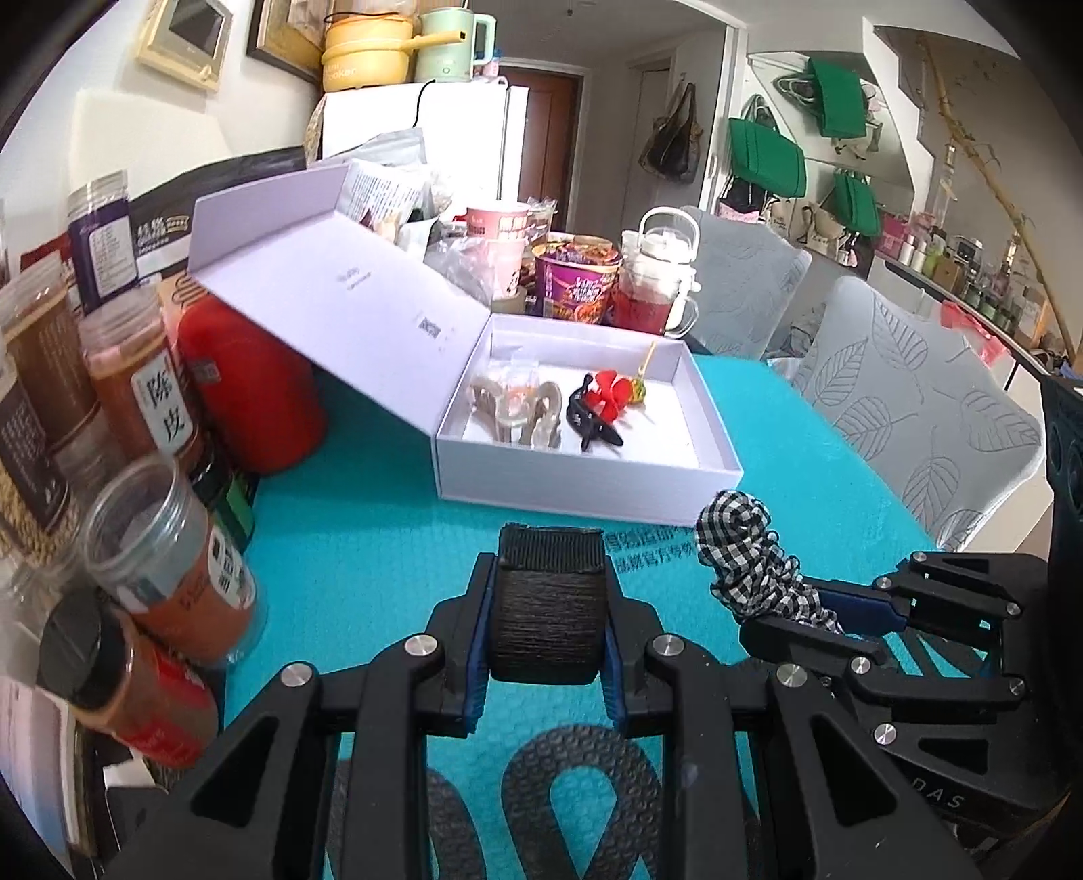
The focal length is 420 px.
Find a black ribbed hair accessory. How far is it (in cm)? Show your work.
Pixel: (547, 609)
Edge pixels: (492, 601), (609, 610)
Apparent size = sqrt((609 - 492)^2 + (610 - 601)^2) = 117 px
Actual size ≈ 2.6 cm
Depth = focal length * actual size / apparent size = 420 * 2.6 / 117 = 9.3 cm
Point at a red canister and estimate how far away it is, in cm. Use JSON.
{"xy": [250, 392], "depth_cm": 25.8}
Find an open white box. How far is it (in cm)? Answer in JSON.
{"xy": [581, 477], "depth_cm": 28.5}
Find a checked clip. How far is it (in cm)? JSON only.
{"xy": [744, 549], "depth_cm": 13.0}
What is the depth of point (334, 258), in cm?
30.5
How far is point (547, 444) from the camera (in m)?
0.319
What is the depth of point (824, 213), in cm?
165.7
